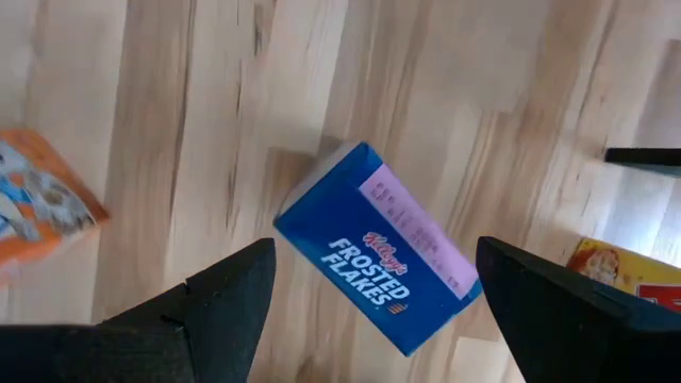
### To keep the part of the orange box at (50, 209) in view, which half of the photo should you cover, the left or right?
right

### Which half of the picture (right or left) would you mask so that the part of the orange box at (50, 209) disappears?
left

